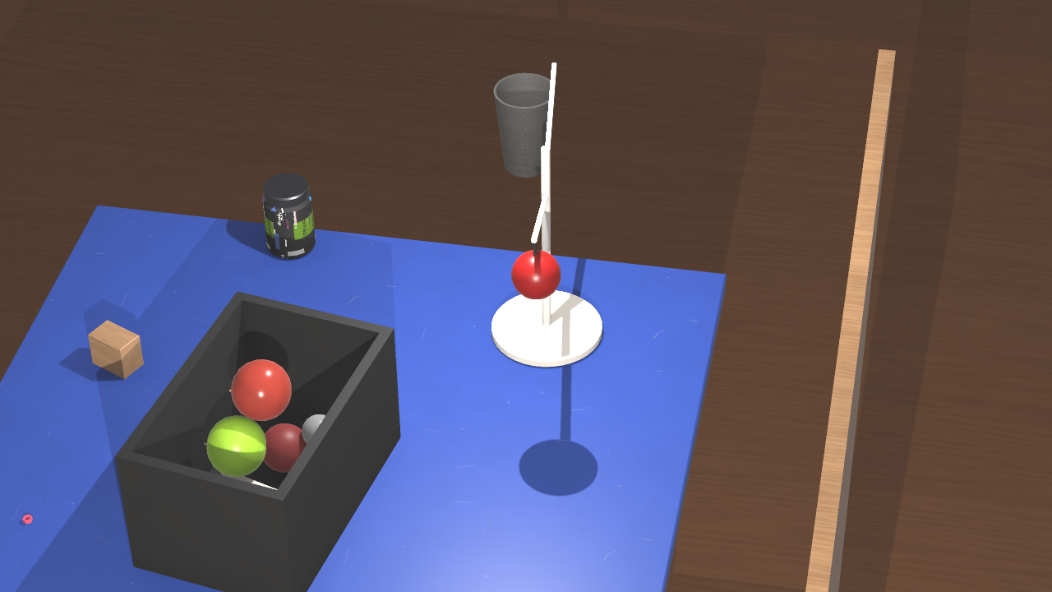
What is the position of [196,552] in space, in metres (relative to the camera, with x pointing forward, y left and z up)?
(2.583, 0.364, -0.282)

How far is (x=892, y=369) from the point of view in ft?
14.07

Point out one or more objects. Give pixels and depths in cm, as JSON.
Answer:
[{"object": "ball", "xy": [536, 275], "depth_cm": 263.8}, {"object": "jar", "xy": [288, 215], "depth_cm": 301.7}]

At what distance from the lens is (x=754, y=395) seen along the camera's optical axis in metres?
4.24

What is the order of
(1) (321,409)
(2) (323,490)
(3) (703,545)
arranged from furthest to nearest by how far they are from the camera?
1. (3) (703,545)
2. (1) (321,409)
3. (2) (323,490)

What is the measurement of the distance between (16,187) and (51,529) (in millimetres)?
2176

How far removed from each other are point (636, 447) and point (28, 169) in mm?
2360

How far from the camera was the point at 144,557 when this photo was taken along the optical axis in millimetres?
2623

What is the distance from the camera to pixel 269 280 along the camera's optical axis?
9.956 ft

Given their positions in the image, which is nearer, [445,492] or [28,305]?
[445,492]

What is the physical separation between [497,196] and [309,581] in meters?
2.17

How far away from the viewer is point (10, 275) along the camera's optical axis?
4529mm

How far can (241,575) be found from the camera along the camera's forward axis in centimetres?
258.0

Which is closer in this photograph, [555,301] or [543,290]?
[543,290]

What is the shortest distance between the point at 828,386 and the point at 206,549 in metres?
1.91

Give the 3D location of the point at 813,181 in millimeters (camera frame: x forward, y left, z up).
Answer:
(4736, -580, 232)

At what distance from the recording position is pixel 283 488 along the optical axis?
2491 millimetres

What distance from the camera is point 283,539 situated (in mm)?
2516
